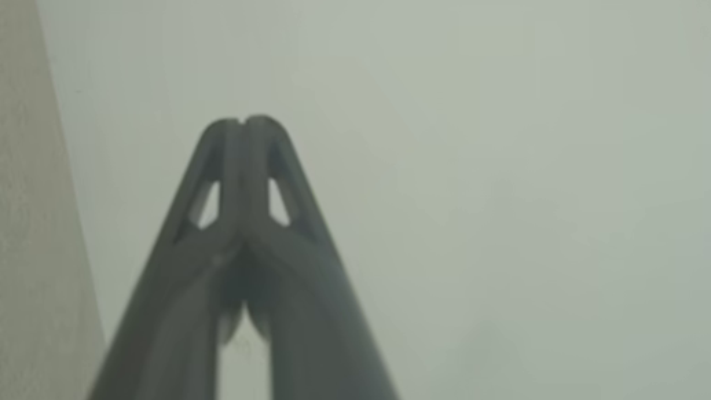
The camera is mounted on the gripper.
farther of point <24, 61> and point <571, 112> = point <571, 112>
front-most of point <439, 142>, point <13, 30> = point <13, 30>
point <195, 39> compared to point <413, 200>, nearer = point <195, 39>
